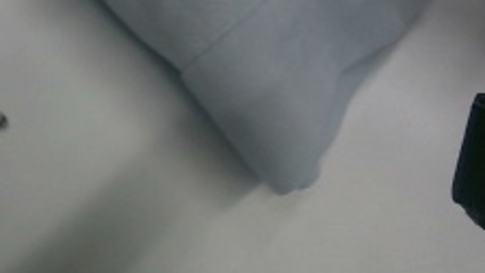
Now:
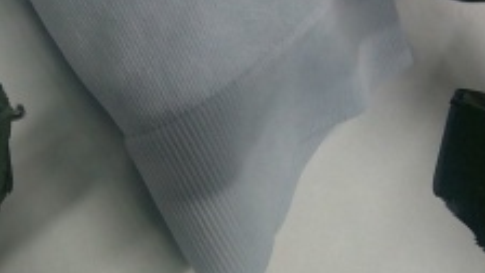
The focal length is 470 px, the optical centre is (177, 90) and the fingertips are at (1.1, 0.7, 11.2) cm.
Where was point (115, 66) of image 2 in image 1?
[160, 13]
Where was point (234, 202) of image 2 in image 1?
[275, 104]
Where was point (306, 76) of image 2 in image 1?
[326, 4]
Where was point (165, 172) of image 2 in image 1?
[215, 90]
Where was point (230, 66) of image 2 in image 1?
out of view
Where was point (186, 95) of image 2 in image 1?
[217, 24]
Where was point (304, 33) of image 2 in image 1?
out of view
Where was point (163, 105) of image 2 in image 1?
[201, 34]
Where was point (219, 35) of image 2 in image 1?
out of view
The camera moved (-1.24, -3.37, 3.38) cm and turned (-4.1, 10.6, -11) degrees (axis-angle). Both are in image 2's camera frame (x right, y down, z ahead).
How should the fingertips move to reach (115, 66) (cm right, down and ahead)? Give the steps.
Match in image 1: (160, 13)
Lens distortion: small
With the camera's turn undone = (160, 13) rotated by (4.1, -10.6, 11) degrees = (90, -34)
Shift in y = -34 - 66 = -100 px
Pixels from centre = -34 - 90 = -124 px
Depth = (focal length · move down - pixels from centre · move ahead) / shift = (470 · (-3.37) - (-124) · 3.38) / (-100) = (-1583.9 - (-419.12)) / (-100) = -1164.78 / (-100) = 11.6 cm
Right of the camera = (x - centre x) · depth / focal length = (115 - 177) · 11.6 / 470 = -1.5 cm
Down from the camera = (y - centre y) · depth / focal length = (66 - 90) · 11.6 / 470 = -0.6 cm
Offset = (right, down, depth) - fingertips = (-1.5, -0.6, 11.6) - (1.1, 0.7, 11.2) = (-2.6, -1.3, 0.4) cm
Between the fingers? maybe
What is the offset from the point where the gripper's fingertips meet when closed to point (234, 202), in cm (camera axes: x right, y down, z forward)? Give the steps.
Match in image 1: (275, 104)
Lens distortion: small
With the camera's turn undone = (275, 104) rotated by (4.1, -10.6, 11) degrees = (186, 80)
Shift in y = 80 - 202 = -122 px
Pixels from centre = 80 - 90 = -10 px
Depth = (focal length · move down - pixels from centre · move ahead) / shift = (470 · (-3.37) - (-10) · 3.38) / (-122) = (-1583.9 - (-33.8)) / (-122) = -1550.1 / (-122) = 12.7 cm
Right of the camera = (x - centre x) · depth / focal length = (234 - 177) · 12.7 / 470 = 1.5 cm
Down from the camera = (y - centre y) · depth / focal length = (202 - 90) · 12.7 / 470 = 3.0 cm
Offset = (right, down, depth) - fingertips = (1.5, 3.0, 12.7) - (1.1, 0.7, 11.2) = (0.4, 2.3, 1.5) cm
Between the fingers? no
